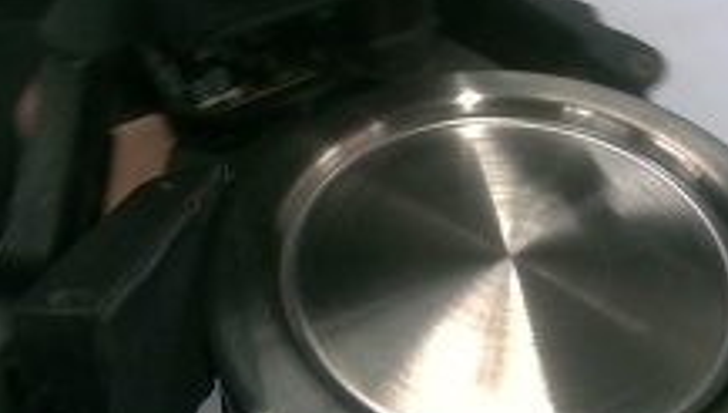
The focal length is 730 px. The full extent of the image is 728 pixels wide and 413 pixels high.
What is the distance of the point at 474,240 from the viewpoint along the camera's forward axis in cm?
8.3

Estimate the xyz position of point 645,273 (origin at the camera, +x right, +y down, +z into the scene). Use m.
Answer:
(0.031, 0.007, 0.078)

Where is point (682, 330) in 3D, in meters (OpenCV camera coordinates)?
(0.033, 0.013, 0.074)

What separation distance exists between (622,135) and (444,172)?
2.5 cm

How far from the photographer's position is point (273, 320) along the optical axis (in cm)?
7.9

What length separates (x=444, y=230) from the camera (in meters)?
0.084

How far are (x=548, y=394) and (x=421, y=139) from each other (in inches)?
1.42

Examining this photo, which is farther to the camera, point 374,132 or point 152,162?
point 152,162

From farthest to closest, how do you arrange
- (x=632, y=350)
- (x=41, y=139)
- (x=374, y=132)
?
1. (x=41, y=139)
2. (x=374, y=132)
3. (x=632, y=350)

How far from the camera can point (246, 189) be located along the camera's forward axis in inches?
3.50

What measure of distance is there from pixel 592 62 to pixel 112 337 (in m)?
0.114

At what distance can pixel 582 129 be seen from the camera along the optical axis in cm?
9.3

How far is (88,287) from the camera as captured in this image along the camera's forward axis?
70 mm

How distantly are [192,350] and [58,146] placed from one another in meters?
0.056

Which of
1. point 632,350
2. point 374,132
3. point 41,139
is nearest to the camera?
point 632,350

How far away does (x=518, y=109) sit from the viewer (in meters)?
0.096

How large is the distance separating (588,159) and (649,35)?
11.67 inches

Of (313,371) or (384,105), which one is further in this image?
(384,105)

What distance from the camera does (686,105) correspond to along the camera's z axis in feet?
1.044

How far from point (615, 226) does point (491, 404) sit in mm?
26

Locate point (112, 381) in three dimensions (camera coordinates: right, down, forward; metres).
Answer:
(-0.022, 0.016, 0.069)

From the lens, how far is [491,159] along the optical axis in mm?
90
